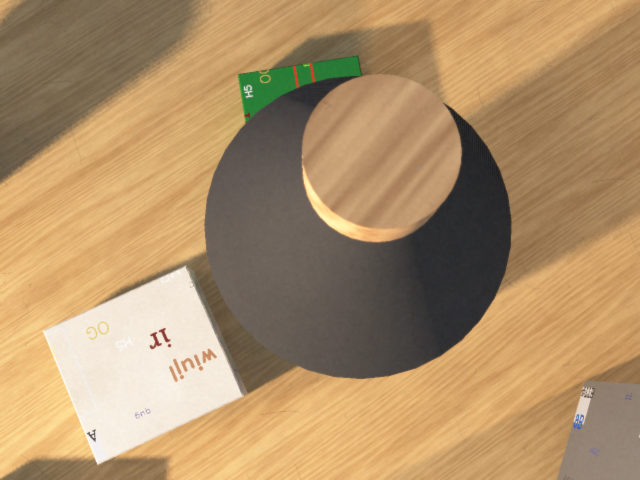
The box at (144, 363) is at a depth of 0.42m.
The bottle at (357, 226) is at a depth of 0.15m.
The spot at (567, 477) is at a depth of 0.42m.
The spot at (173, 280) is at a depth of 0.43m.
The spot at (294, 107) is at a depth of 0.21m.
The spot at (421, 330) is at a depth of 0.20m.
